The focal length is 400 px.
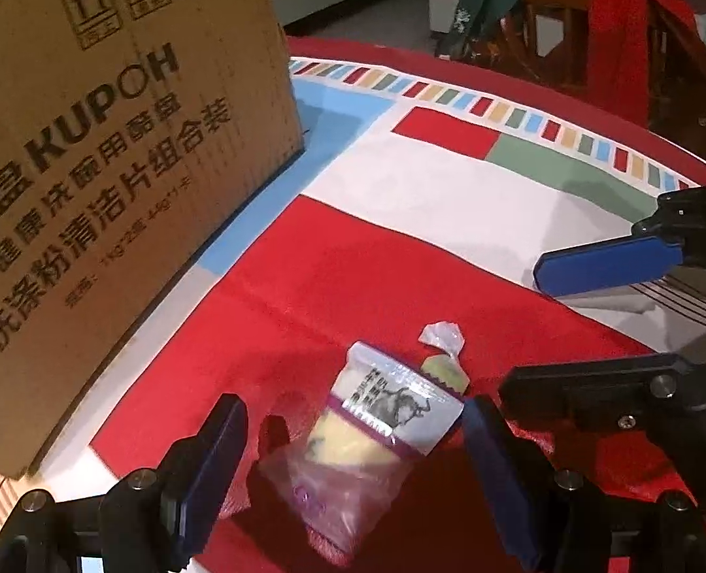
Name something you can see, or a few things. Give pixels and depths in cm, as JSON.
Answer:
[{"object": "worktop", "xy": [523, 194], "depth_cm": 18.8}, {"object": "snack bag", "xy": [380, 429], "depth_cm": 11.4}, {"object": "cardboard box", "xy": [53, 168], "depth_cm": 9.9}]

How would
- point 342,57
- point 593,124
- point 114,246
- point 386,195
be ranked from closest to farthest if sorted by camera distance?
point 114,246 → point 386,195 → point 593,124 → point 342,57

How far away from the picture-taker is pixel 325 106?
0.252m

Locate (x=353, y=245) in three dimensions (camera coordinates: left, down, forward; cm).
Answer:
(0.0, -1.8, 17.8)

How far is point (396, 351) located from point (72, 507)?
0.118 meters

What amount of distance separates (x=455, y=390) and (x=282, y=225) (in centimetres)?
11.3

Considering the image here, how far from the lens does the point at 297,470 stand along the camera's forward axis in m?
0.116

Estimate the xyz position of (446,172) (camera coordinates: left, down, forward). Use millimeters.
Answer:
(-49, -60, 201)

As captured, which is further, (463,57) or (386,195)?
(463,57)

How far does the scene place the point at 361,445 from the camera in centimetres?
11.2

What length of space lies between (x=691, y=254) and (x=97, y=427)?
0.243 m

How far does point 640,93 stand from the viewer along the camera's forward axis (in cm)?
39.9

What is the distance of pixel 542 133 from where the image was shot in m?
0.218

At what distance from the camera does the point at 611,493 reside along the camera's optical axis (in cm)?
10.5

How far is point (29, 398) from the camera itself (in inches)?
4.49

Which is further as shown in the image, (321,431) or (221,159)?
(221,159)

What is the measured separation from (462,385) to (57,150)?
0.154 m

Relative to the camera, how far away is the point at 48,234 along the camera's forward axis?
106 mm
